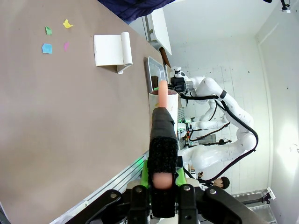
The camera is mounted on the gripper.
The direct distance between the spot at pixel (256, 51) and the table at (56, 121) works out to 158.9 inches.
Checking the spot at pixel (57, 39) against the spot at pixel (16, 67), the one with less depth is the spot at pixel (16, 67).
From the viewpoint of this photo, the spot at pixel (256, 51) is 119.2 inches away.
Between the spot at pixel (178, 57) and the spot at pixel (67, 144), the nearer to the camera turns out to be the spot at pixel (67, 144).
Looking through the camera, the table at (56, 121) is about 13.4 inches away.
